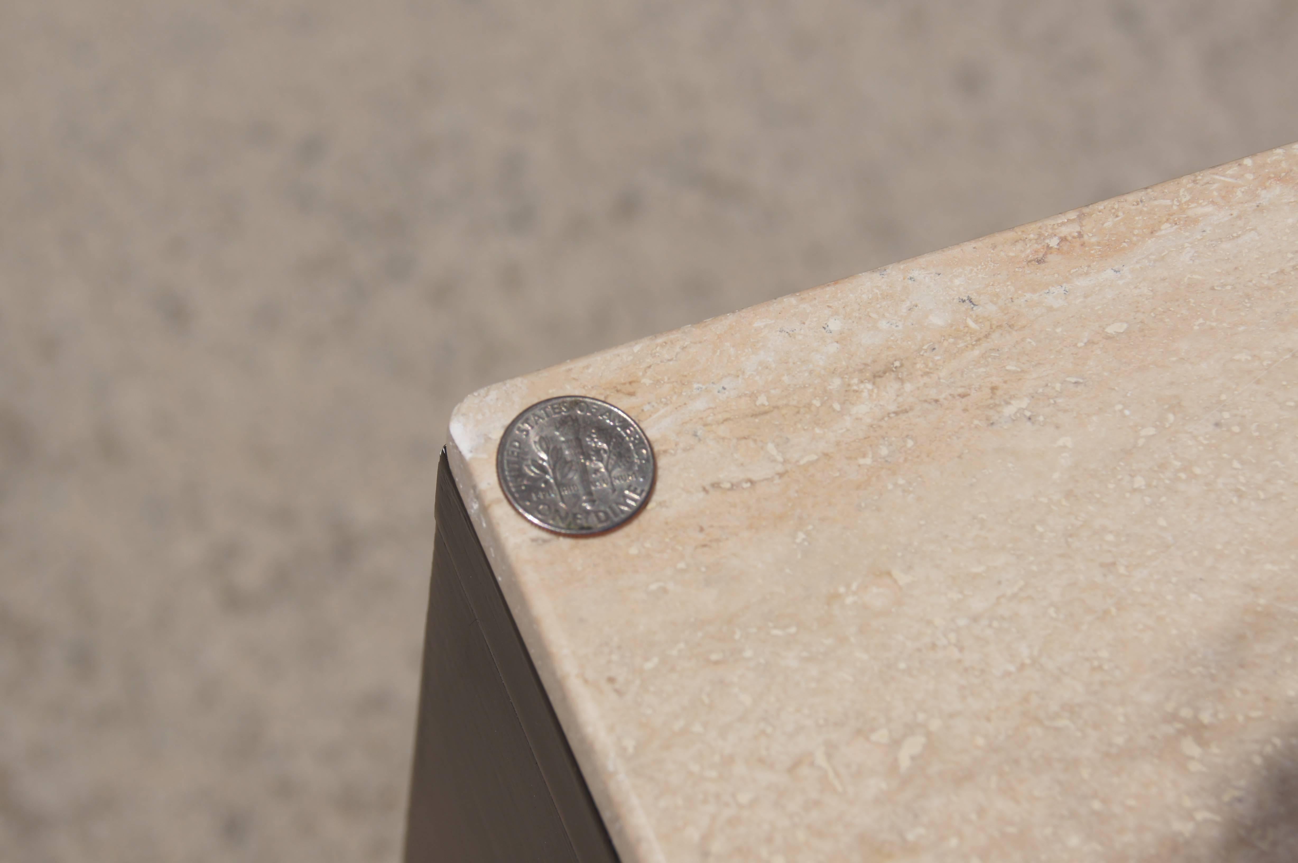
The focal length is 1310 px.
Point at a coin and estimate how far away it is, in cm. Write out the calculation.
Position in the image: (575, 466)
Edges: (496, 451), (653, 477)
Apparent span = √((653 - 496)² + (477 - 451)²) = 159 px
True span ≈ 1.8 cm
Depth = focal length · true span / apparent span = 1310 · 1.8 / 159 = 14.8 cm
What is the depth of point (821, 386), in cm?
15.6
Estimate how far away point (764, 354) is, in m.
0.158
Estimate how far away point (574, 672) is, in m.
0.138
